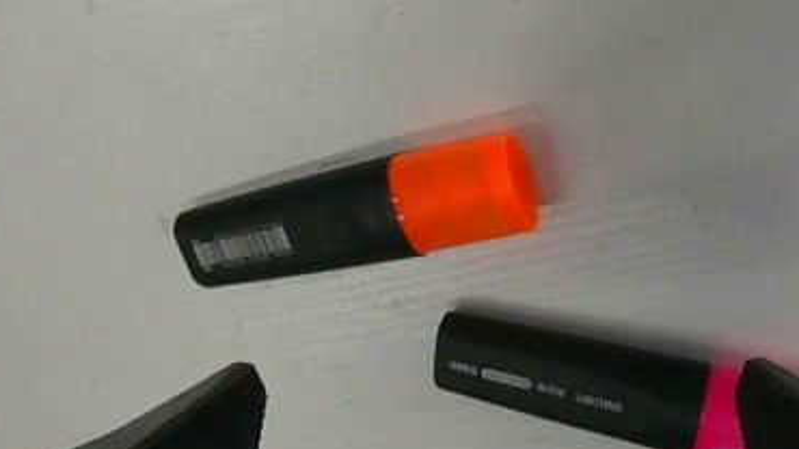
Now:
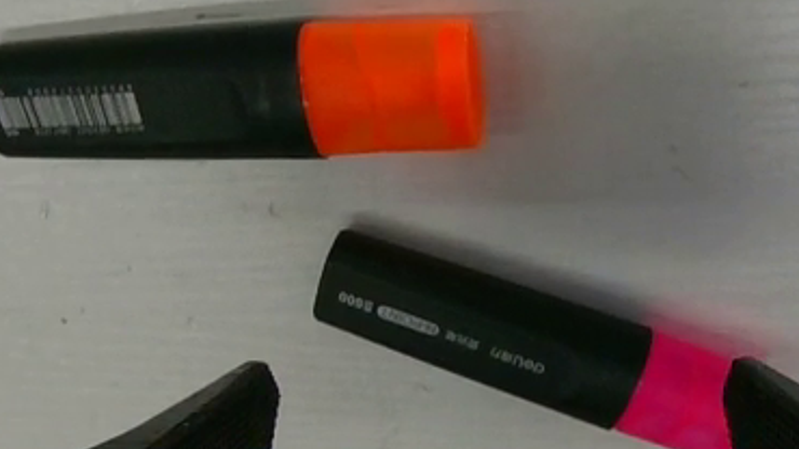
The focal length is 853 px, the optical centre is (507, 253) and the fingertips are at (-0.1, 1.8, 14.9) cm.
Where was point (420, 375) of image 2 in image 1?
[531, 429]
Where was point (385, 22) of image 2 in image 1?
[449, 146]
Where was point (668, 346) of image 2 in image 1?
[724, 376]
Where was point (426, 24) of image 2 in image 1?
[476, 142]
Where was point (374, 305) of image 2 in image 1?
[478, 369]
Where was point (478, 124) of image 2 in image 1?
[530, 211]
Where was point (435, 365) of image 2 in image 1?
[535, 416]
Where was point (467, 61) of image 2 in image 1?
[509, 164]
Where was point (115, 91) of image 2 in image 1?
[270, 227]
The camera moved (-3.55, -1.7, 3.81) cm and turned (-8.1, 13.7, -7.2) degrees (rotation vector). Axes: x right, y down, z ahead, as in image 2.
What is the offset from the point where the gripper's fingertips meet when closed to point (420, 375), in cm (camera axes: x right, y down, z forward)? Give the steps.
Match in image 1: (531, 429)
Lens distortion: small
With the camera's turn undone = (531, 429) rotated by (8.1, -13.7, 7.2) degrees = (311, 297)
Shift in x = 311 − 420 = -109 px
Pixels from centre = 311 − 507 = -196 px
Depth = (focal length × move right − pixels from centre × move ahead) ÷ shift = (853 × (-3.55) − (-196) × 3.81) ÷ (-109) = (-3028.15 − (-746.76)) ÷ (-109) = -2281.39 ÷ (-109) = 20.9 cm
Right of the camera = (x − centre x) × depth ÷ focal length = (420 − 507) × 20.9 ÷ 853 = -2.1 cm
Down from the camera = (y − centre y) × depth ÷ focal length = (375 − 253) × 20.9 ÷ 853 = 3.0 cm
From the fingertips = (right, down, depth) − fingertips = (-2.1, 3.0, 20.9) − (-0.1, 1.8, 14.9) = (-2.0, 1.2, 6.0) cm
Between the fingers? no
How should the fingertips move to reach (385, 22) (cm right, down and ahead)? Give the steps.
Match in image 1: (449, 146)
Lens distortion: small
With the camera's turn undone = (449, 146) rotated by (8.1, -13.7, 7.2) degrees = (255, -8)
Shift in x = 255 − 385 = -130 px
Pixels from centre = 255 − 507 = -252 px
Depth = (focal length × move right − pixels from centre × move ahead) ÷ shift = (853 × (-3.55) − (-252) × 3.81) ÷ (-130) = (-3028.15 − (-960.12)) ÷ (-130) = -2068.03 ÷ (-130) = 15.9 cm
Right of the camera = (x − centre x) × depth ÷ focal length = (385 − 507) × 15.9 ÷ 853 = -2.3 cm
Down from the camera = (y − centre y) × depth ÷ focal length = (22 − 253) × 15.9 ÷ 853 = -4.3 cm
From the fingertips = (right, down, depth) − fingertips = (-2.3, -4.3, 15.9) − (-0.1, 1.8, 14.9) = (-2.2, -6.1, 1.0) cm
Between the fingers? no
